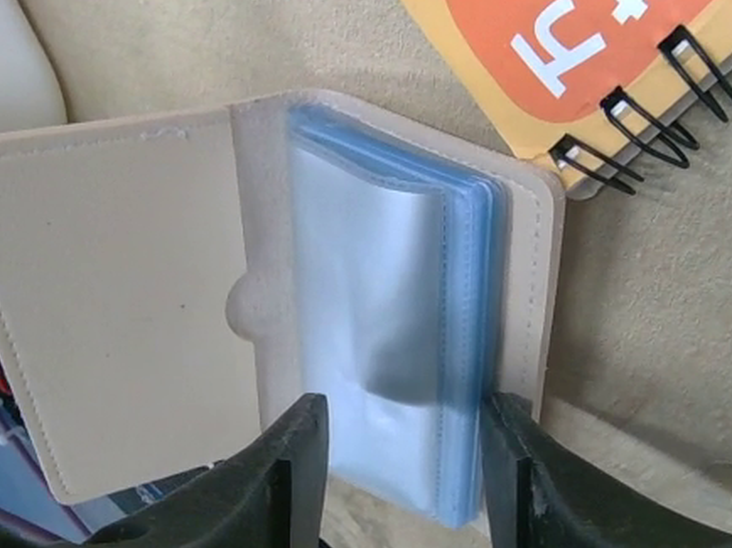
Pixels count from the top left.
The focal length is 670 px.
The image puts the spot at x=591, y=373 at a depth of 0.142 meters.
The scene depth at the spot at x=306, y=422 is 0.119 meters.
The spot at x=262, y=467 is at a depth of 0.097 meters.
